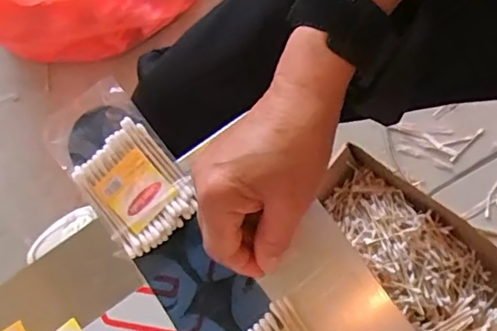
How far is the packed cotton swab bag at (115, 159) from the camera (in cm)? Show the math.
Edge pixels: (63, 108), (164, 242)
Physical span ≈ 11.6 cm
Span in pixels = √((164 − 63)² + (242 − 108)²) = 168 px
Focal length ≈ 530 px
Distance from the camera = focal length × physical span ÷ span in pixels = 530 × 11.6 ÷ 168 = 36.6 cm
